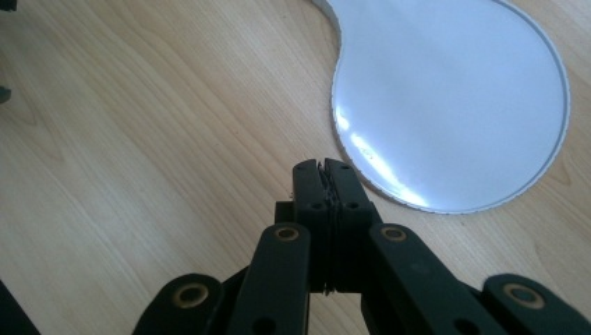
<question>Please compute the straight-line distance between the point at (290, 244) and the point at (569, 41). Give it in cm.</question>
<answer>~29.0 centimeters</answer>
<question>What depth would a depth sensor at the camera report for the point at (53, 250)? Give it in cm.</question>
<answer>It's about 24.3 centimeters away.</answer>
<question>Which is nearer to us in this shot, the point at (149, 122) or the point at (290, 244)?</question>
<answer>The point at (290, 244) is nearer the lens.</answer>
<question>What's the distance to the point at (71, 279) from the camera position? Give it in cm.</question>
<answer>Roughly 24.0 centimeters.</answer>
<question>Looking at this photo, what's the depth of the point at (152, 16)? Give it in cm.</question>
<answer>About 25.4 centimeters from the camera.</answer>
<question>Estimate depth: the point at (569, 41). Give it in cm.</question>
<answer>The depth is 23.1 centimeters.</answer>
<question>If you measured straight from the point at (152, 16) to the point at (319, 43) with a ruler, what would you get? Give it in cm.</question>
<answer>About 14.3 centimeters.</answer>
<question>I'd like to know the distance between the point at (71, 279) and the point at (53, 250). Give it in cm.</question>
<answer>Close to 2.8 centimeters.</answer>
